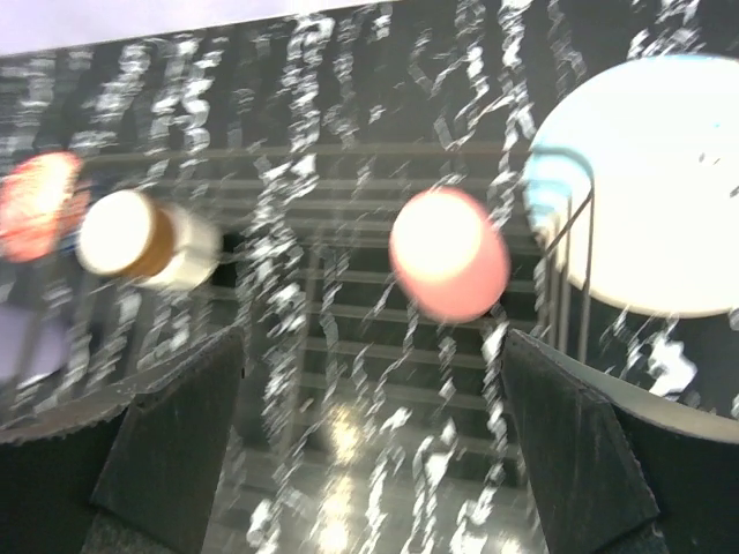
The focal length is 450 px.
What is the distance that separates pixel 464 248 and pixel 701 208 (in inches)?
8.53

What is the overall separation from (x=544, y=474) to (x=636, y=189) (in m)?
0.316

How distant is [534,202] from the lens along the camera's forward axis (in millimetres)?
373

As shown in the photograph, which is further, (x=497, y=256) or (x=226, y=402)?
(x=497, y=256)

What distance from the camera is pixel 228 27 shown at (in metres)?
0.523

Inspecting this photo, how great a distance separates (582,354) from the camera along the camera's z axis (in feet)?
1.119

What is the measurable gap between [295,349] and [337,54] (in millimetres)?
306

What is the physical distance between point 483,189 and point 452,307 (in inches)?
5.29

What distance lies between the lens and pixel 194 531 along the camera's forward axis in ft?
0.361

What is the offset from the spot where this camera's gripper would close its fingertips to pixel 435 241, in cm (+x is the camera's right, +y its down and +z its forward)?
(3.7, -4.2, 10.7)

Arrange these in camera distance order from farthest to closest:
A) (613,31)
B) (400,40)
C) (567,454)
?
(400,40)
(613,31)
(567,454)

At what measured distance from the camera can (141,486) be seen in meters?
0.086

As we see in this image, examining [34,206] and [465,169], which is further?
[34,206]

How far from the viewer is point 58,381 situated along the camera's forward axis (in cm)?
47.9

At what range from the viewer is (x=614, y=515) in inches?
3.12

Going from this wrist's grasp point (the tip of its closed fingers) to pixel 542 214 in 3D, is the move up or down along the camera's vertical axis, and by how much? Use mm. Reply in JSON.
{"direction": "up", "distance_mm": 75}

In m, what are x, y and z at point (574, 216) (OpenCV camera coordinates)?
(0.157, -0.051, 0.353)

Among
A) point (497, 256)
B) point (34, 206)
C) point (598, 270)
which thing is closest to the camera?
point (497, 256)

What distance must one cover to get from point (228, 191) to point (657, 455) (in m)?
0.463

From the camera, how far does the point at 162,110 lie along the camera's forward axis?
52.2cm

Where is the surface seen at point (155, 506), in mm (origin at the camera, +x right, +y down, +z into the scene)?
(-45, 46, 91)

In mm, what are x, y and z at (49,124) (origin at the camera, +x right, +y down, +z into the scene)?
(-417, -203, 573)

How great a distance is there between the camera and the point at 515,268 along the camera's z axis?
37.1cm

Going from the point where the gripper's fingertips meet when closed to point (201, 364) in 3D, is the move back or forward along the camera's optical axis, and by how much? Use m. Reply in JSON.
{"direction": "back", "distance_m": 0.034}

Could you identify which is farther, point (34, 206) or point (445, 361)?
point (34, 206)

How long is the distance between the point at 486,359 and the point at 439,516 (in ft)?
0.414

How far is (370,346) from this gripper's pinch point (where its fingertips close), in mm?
244
